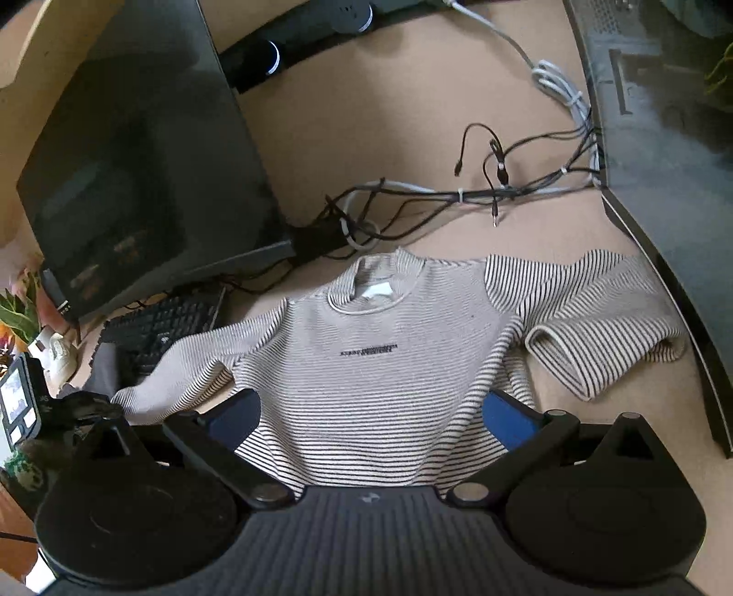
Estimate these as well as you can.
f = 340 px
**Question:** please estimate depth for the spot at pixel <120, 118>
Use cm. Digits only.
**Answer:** 28.7

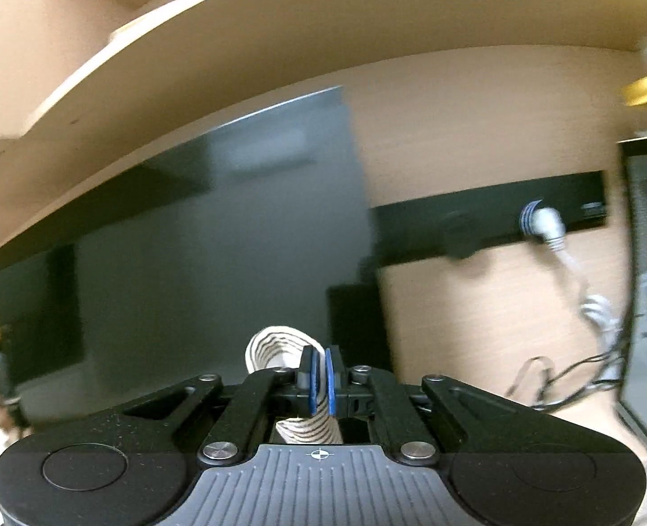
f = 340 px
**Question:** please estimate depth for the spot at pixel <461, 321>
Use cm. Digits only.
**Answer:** 43.8

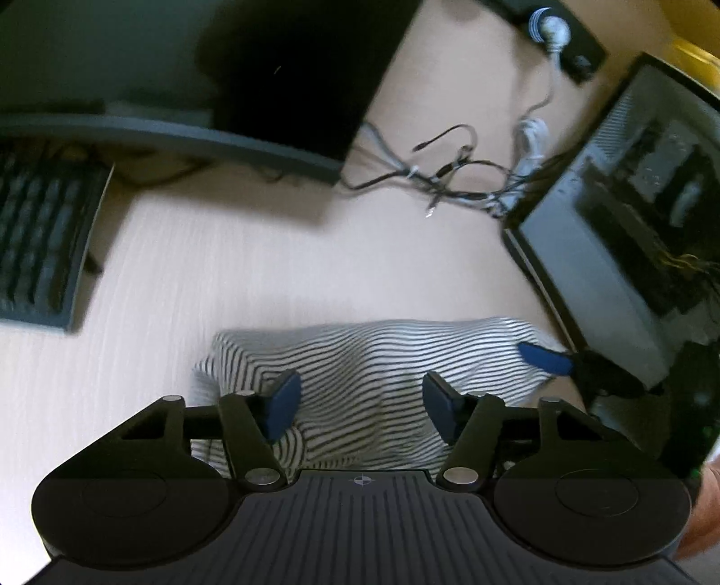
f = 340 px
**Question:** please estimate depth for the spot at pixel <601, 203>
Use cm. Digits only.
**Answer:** 34.8

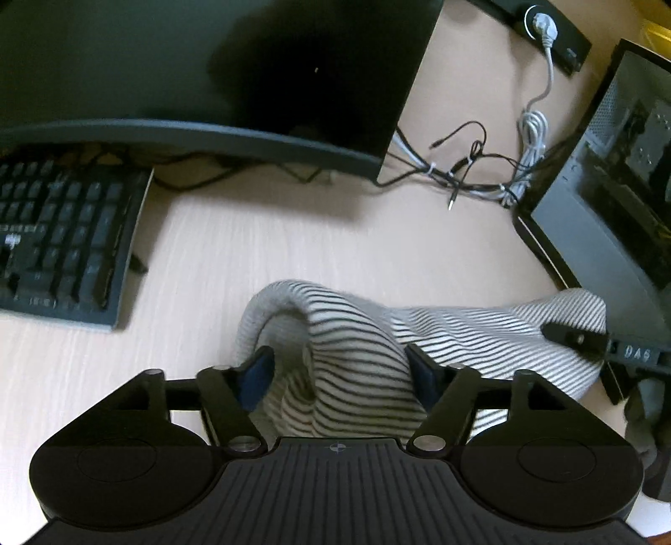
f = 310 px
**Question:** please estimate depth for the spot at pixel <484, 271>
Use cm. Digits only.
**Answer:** 34.7

